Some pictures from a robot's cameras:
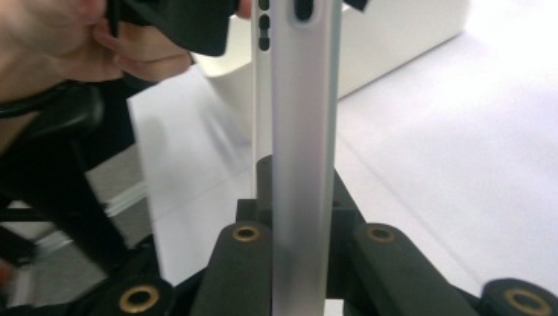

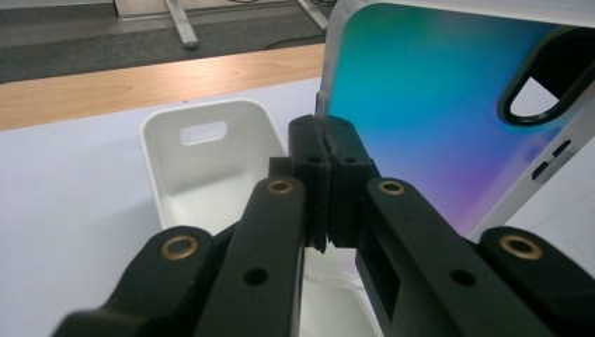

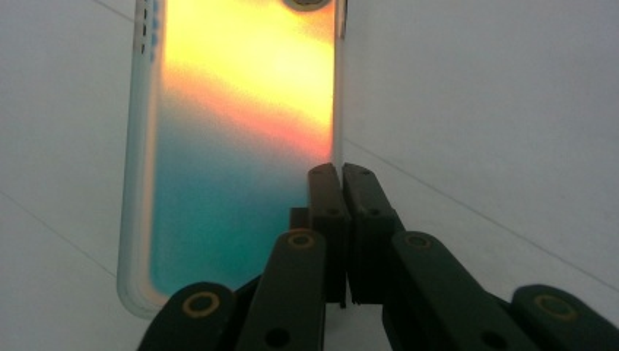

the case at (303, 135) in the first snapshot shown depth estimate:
64 mm
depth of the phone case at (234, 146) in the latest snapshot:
102 mm
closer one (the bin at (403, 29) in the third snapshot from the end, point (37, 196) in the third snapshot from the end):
the bin at (403, 29) in the third snapshot from the end
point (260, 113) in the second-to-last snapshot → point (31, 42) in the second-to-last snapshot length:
1536 mm
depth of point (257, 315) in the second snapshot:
47 mm
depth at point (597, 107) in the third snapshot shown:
105 mm
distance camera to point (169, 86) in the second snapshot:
401 mm
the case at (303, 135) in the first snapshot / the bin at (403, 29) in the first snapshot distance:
307 mm
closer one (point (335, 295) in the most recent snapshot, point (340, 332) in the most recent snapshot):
point (335, 295) in the most recent snapshot
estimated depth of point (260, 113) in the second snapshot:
253 mm
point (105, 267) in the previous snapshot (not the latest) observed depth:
245 mm
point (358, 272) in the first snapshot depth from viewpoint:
70 mm
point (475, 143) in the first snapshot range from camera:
272 mm
